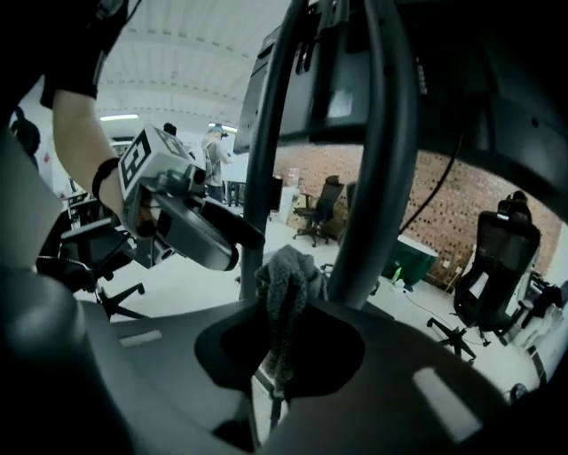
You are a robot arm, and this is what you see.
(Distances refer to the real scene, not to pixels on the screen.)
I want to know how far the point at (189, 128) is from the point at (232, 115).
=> 156.2 cm
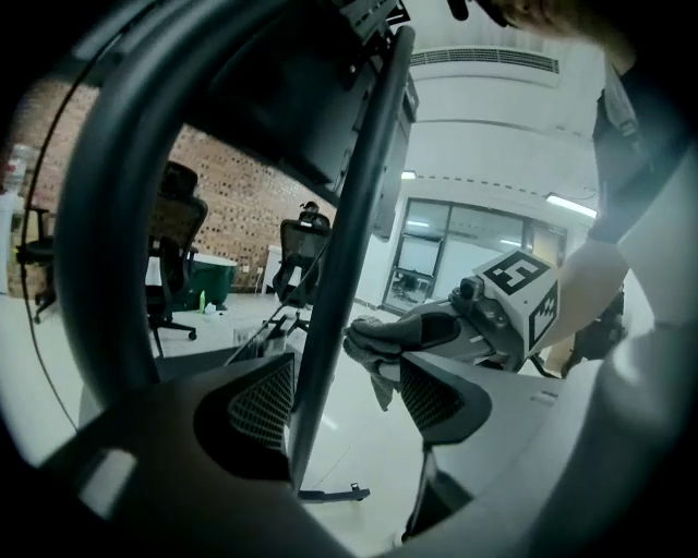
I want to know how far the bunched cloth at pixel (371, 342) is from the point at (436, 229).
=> 381.4 cm
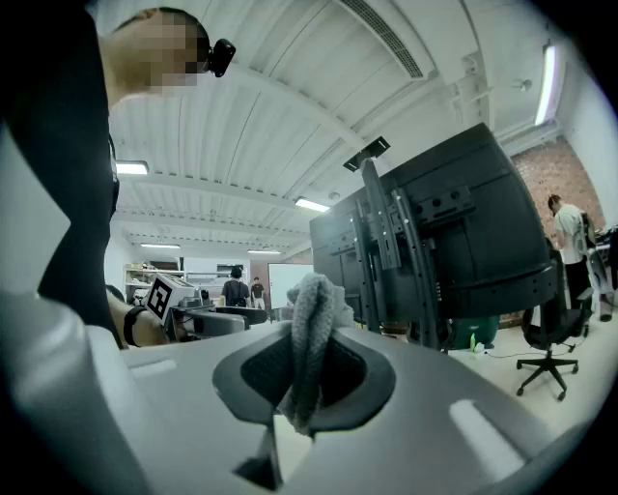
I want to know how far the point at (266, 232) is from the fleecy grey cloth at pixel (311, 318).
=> 435.3 cm
